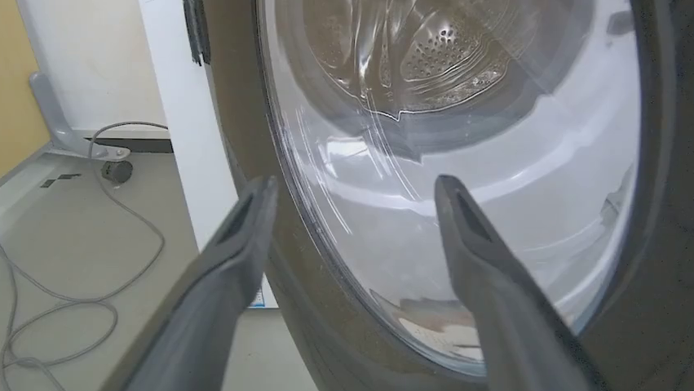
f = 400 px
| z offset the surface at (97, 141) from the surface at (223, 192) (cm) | 53.6 |
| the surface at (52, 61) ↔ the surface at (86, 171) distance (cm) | 28.1 |
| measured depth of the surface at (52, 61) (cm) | 94.8 |
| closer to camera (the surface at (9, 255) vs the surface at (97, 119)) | surface at (9, 255) |
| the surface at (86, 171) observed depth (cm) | 104.2 |
